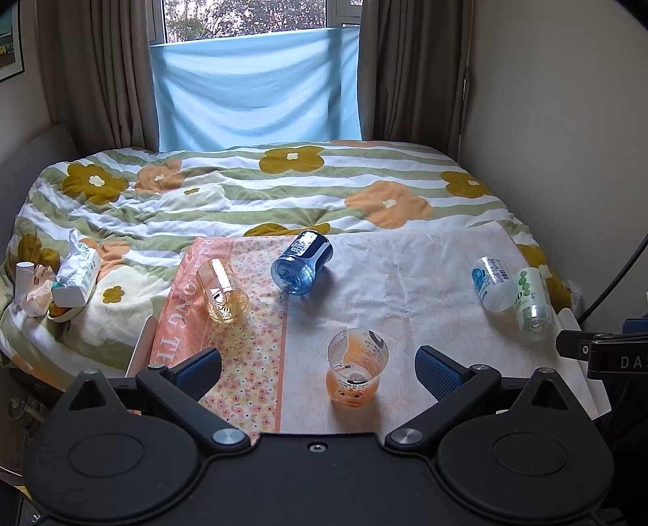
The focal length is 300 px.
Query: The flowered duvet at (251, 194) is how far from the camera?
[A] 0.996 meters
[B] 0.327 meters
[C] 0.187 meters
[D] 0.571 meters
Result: A
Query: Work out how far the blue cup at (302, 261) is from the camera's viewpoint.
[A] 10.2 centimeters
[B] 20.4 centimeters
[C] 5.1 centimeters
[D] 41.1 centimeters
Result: D
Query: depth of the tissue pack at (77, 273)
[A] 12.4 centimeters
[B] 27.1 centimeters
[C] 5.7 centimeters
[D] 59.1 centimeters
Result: D
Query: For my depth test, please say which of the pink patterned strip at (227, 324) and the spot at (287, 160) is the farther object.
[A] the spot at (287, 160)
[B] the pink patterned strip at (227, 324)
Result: A
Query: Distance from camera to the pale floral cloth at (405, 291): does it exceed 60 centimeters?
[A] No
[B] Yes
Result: A
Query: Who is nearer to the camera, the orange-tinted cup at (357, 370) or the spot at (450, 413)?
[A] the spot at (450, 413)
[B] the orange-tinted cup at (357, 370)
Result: A
